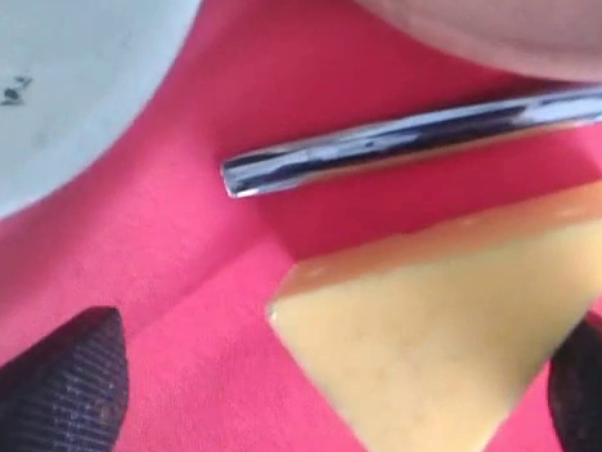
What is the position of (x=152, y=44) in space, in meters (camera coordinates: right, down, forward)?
(-0.022, -0.027, 0.095)

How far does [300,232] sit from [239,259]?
17 mm

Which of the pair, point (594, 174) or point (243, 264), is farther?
point (243, 264)

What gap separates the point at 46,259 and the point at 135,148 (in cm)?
3.9

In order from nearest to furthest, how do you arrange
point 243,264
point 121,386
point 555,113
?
point 121,386, point 555,113, point 243,264

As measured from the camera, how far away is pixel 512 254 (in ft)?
0.360

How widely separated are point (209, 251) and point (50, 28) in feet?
0.206

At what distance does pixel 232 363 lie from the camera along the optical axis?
0.164m

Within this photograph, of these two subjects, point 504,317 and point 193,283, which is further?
point 193,283

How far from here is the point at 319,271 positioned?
13.5 cm

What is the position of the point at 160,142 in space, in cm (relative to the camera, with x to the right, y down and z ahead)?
(-3.4, -2.0, 15.4)

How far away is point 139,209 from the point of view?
159 millimetres

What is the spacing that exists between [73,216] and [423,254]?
0.300ft

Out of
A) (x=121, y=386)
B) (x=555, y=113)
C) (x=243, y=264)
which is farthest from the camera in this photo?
(x=243, y=264)

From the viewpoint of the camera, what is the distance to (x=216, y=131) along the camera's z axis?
0.492ft

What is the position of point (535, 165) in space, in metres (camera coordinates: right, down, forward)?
(0.052, -0.013, 0.137)

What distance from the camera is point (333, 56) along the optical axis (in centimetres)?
14.0

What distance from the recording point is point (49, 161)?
0.104 meters

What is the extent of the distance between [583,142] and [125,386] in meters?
0.103

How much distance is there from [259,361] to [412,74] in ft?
0.262

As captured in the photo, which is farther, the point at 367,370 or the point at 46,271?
the point at 46,271

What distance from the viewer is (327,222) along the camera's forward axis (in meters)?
0.150

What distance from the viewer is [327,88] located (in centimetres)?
14.2
